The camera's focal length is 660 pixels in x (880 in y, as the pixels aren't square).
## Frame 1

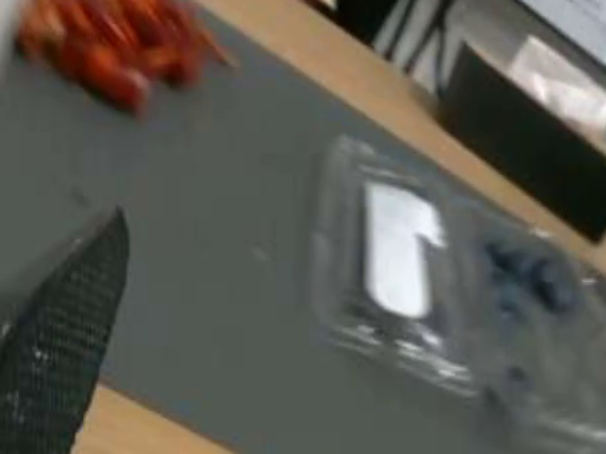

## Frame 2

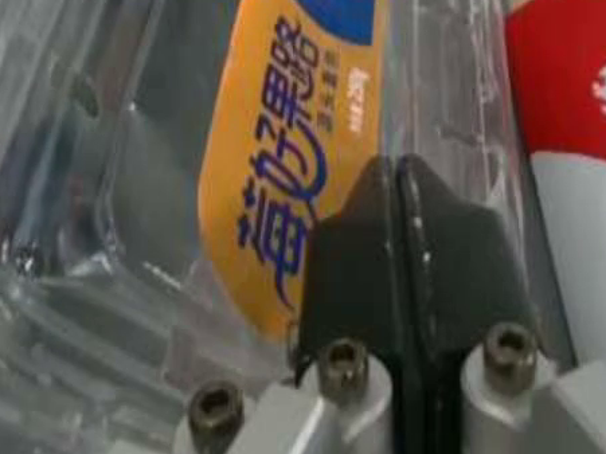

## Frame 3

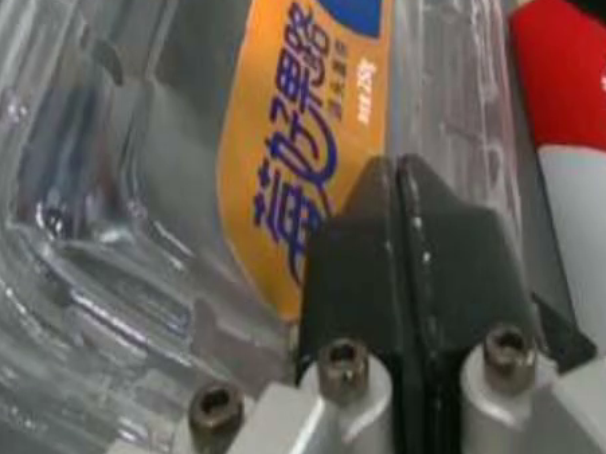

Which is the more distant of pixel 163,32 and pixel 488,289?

Pixel 163,32.

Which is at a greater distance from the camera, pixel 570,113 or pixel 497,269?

Pixel 570,113.

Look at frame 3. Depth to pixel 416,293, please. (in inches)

Approximately 4.3 inches.

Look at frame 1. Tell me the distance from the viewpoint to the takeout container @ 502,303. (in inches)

Approximately 18.6 inches.

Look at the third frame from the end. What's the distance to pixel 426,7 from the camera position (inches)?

Approximately 108.5 inches.

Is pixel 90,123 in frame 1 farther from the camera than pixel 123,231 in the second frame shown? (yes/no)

Yes.

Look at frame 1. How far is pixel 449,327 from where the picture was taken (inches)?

Approximately 15.7 inches.

